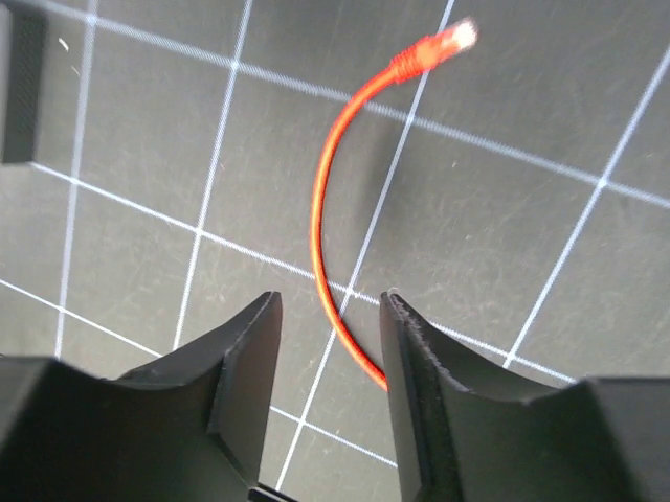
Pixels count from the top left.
> Does the red plug at (420,58) appear on the left or right relative to the tool tip?
right
> Give me the range from the camera to the red plug at (420,58). No need to be exact.
21 cm
